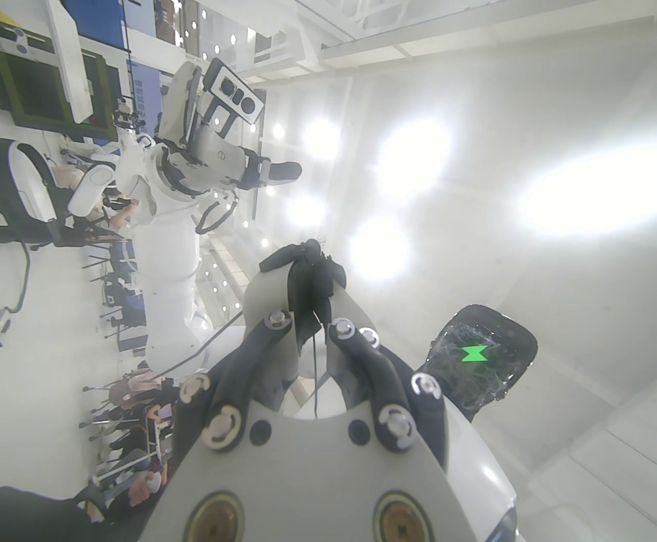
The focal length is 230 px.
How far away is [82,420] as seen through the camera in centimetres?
279.6

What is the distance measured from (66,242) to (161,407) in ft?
9.276

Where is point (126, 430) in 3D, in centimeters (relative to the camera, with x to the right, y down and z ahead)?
(-274.3, 233.5, 330.5)

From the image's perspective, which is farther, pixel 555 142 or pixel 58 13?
pixel 555 142

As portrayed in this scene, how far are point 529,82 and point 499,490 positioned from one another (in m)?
4.533

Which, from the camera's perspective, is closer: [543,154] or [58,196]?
[58,196]

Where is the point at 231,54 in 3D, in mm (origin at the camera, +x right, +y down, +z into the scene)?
(-2151, -5493, 5851)

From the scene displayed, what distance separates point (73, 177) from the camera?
1.980 metres

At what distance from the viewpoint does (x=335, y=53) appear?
425.0 cm

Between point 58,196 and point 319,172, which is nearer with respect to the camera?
point 58,196

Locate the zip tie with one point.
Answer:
(315, 378)

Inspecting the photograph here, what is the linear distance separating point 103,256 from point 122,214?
76.06 inches

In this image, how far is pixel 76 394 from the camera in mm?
2722

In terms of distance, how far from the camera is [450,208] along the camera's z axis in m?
3.688

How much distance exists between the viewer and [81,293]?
10.249 ft

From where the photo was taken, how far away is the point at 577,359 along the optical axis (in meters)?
3.232

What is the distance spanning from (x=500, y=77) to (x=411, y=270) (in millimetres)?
2928

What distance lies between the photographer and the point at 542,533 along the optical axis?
349.7 centimetres
